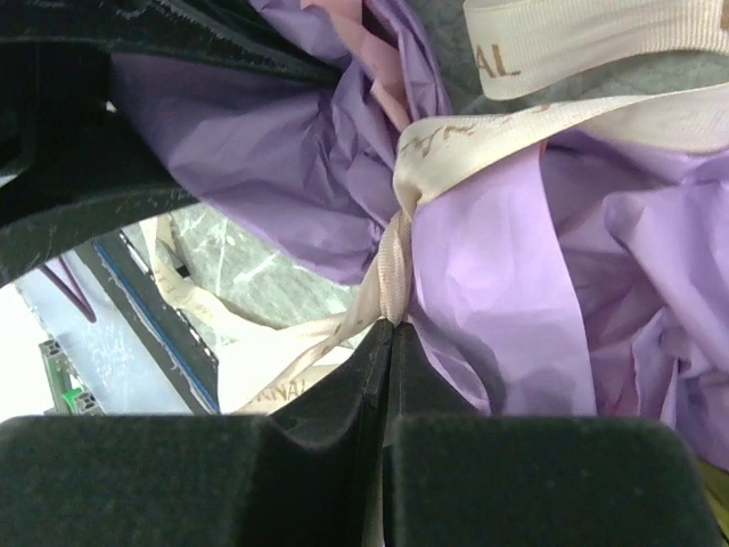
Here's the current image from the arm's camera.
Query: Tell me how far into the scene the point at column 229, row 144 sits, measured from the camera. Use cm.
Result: 17.6 cm.
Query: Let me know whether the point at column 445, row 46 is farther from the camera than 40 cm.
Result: No.
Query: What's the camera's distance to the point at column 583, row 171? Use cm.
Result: 14.1 cm.
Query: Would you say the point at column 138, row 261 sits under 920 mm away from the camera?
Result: Yes.
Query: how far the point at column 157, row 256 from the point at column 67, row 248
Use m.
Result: 0.239 m.
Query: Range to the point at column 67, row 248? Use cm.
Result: 16.1 cm.
